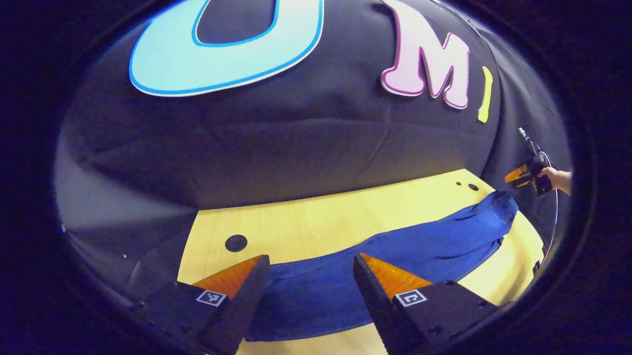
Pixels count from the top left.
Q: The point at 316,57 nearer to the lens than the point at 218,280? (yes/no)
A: No.
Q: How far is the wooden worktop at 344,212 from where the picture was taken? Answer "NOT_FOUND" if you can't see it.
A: The wooden worktop at 344,212 sits 409 mm from the camera.
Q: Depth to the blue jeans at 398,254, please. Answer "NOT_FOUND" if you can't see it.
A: The camera depth at the blue jeans at 398,254 is 287 mm.
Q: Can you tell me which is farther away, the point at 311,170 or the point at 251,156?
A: Between the point at 311,170 and the point at 251,156, the one lying at greater depth is the point at 311,170.
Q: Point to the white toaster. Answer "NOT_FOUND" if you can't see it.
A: NOT_FOUND
